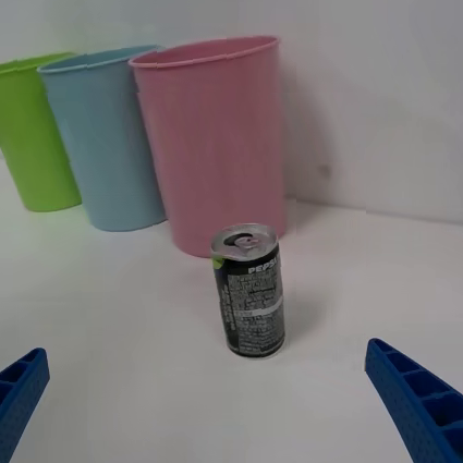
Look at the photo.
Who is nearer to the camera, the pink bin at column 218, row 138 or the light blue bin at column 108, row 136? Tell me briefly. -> The pink bin, it seems.
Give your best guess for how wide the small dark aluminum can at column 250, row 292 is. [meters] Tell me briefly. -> Best guess: 0.050 m.
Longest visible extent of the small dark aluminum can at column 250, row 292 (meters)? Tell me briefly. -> Looks like 0.111 m.
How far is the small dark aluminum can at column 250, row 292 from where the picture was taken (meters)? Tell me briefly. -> 0.326 m from the camera.
